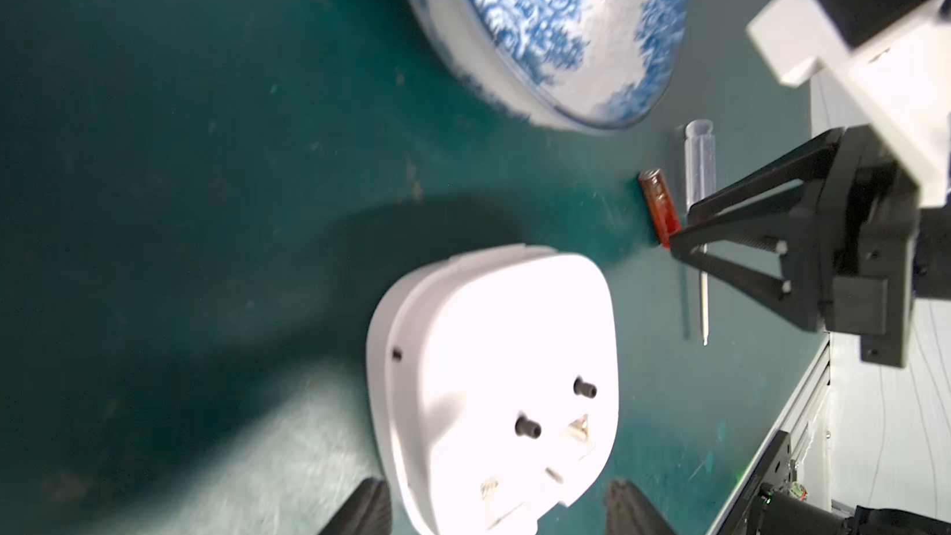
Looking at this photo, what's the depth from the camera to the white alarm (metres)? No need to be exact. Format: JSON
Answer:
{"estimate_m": 0.12}
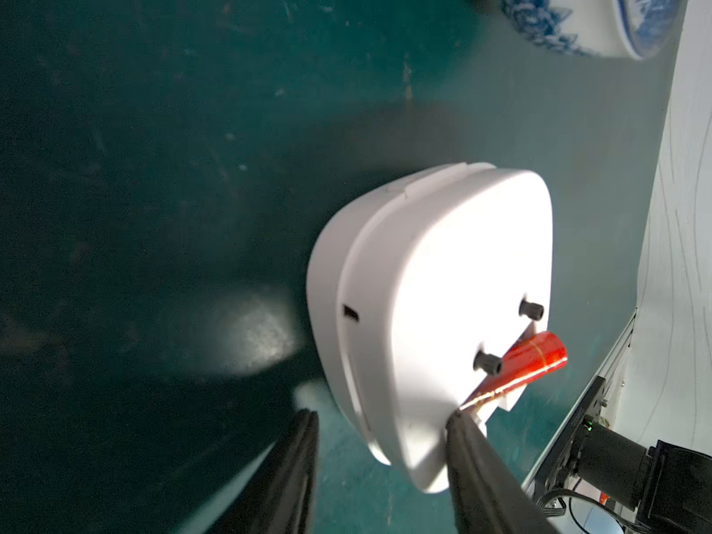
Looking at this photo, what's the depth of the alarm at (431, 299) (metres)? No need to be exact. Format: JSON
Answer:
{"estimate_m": 0.08}
